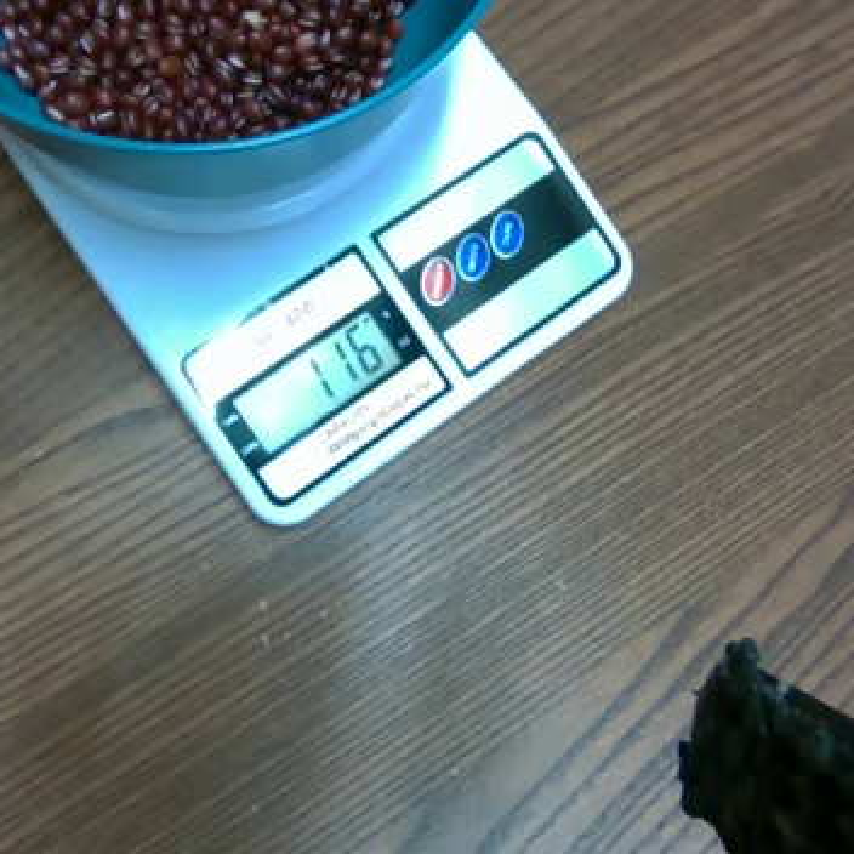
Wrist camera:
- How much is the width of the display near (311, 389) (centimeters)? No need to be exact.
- I'd say 2 cm.
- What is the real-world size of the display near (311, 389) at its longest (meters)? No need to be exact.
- Estimated 0.05 m.
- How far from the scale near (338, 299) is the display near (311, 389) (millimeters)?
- The distance is about 30 mm.
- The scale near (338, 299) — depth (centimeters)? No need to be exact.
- About 25 cm.
